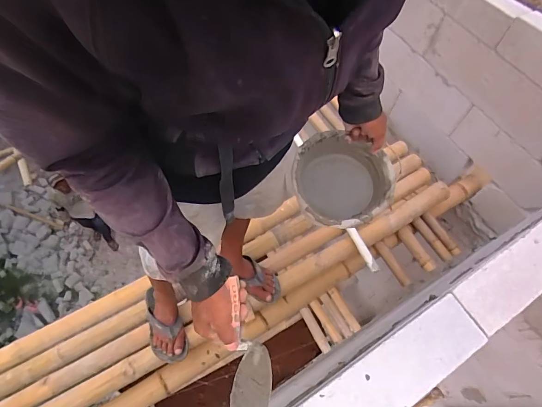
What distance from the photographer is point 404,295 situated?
247.8 centimetres

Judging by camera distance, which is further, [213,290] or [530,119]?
[530,119]

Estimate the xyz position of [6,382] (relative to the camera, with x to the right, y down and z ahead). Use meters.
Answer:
(-0.769, 0.519, 1.047)

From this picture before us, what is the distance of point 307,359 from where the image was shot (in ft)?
8.96

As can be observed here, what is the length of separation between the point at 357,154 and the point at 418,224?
29.49 inches

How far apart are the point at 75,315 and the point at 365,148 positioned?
1034 mm

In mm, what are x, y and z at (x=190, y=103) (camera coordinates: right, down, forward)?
(-63, -78, 282)

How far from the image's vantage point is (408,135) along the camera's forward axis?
164.3cm

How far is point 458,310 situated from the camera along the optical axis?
0.65 m

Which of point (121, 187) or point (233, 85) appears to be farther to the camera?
point (121, 187)

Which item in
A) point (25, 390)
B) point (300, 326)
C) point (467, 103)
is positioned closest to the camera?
point (25, 390)

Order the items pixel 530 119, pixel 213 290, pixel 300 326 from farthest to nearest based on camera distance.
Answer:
pixel 300 326 → pixel 530 119 → pixel 213 290

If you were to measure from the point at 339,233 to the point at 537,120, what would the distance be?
772 millimetres

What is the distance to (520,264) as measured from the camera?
70.9 cm

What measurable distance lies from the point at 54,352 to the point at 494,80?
171.9 cm

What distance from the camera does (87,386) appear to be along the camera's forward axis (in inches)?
41.59

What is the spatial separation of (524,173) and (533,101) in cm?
27.2

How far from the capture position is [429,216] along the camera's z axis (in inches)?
58.24

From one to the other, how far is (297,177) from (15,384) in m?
1.03

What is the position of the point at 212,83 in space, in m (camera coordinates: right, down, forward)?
(-0.042, -0.085, 0.257)

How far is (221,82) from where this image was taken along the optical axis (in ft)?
0.85

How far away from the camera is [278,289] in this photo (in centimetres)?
120.5

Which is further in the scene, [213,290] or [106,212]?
[213,290]
